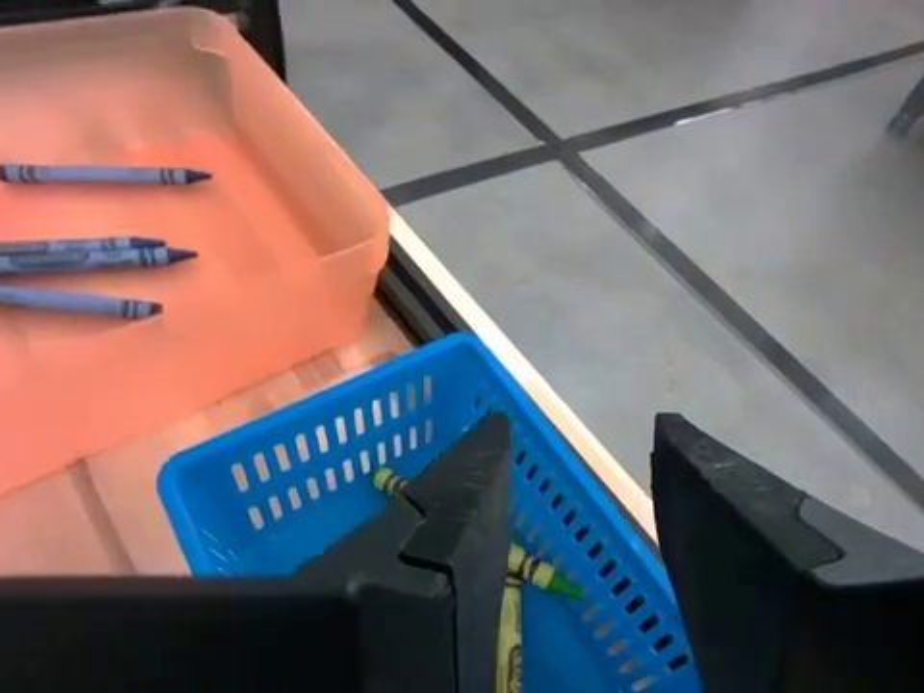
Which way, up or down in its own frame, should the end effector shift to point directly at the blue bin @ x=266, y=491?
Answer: You'd move down.
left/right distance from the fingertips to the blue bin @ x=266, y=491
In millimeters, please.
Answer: It's 102mm to the left.
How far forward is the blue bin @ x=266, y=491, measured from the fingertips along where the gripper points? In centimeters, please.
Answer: The blue bin @ x=266, y=491: 8.4cm.
